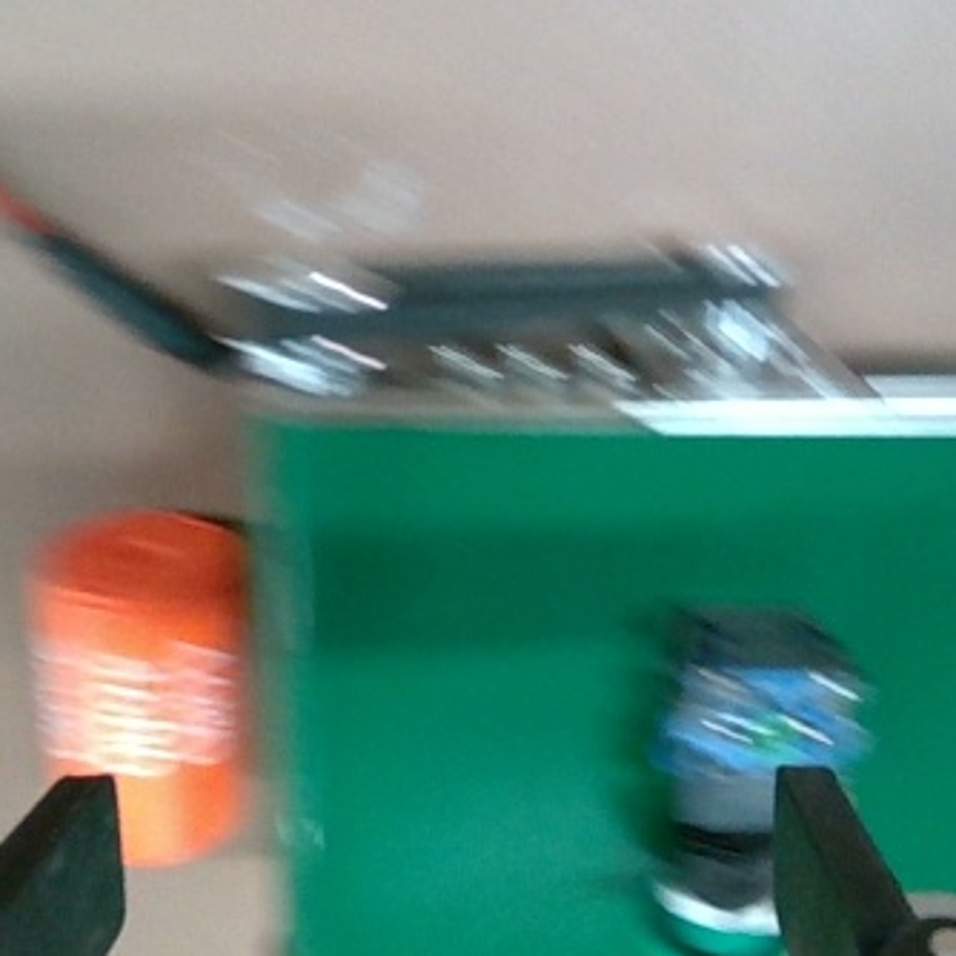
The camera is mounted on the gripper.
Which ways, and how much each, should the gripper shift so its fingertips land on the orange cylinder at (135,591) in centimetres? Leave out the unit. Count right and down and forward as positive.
-8.3, -0.1, 10.3
